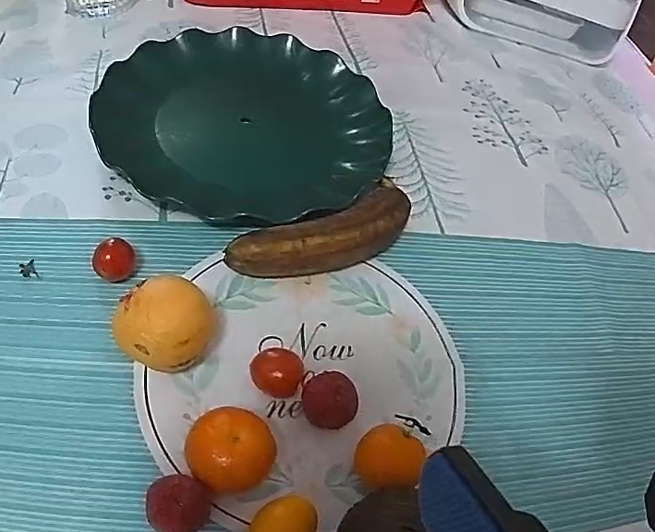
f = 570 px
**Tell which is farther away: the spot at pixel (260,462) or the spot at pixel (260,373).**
spot at pixel (260,373)

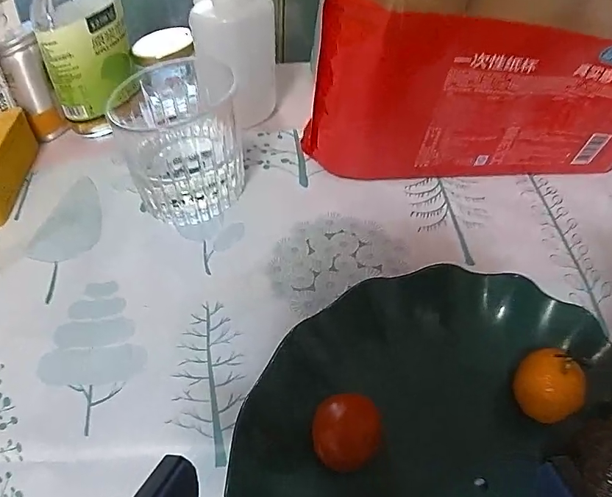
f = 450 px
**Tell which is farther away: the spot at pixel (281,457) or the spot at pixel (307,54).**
spot at pixel (307,54)

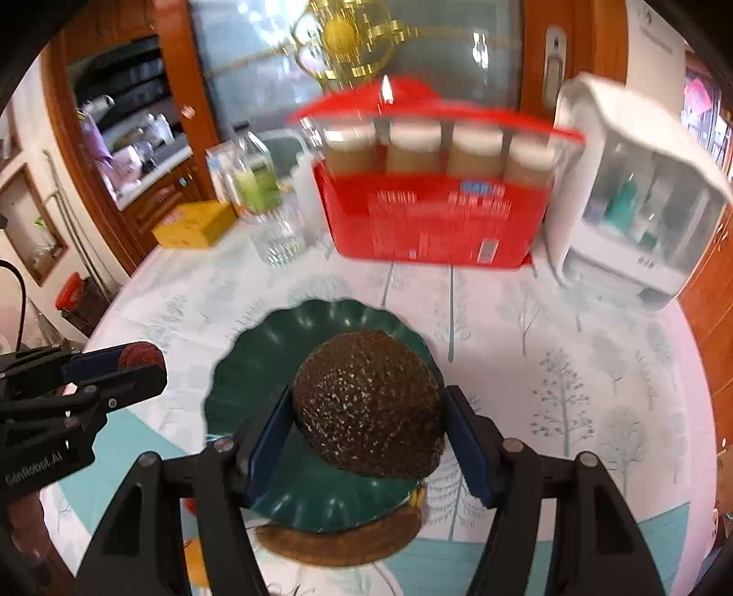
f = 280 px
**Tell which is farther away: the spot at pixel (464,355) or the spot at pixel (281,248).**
spot at pixel (281,248)

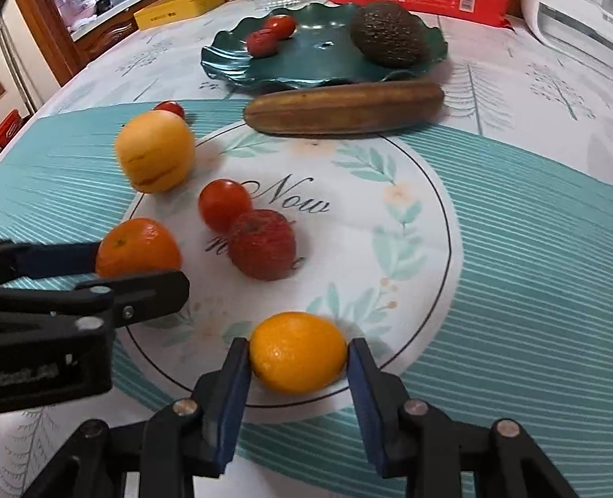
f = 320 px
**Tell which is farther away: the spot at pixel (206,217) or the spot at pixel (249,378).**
spot at pixel (206,217)

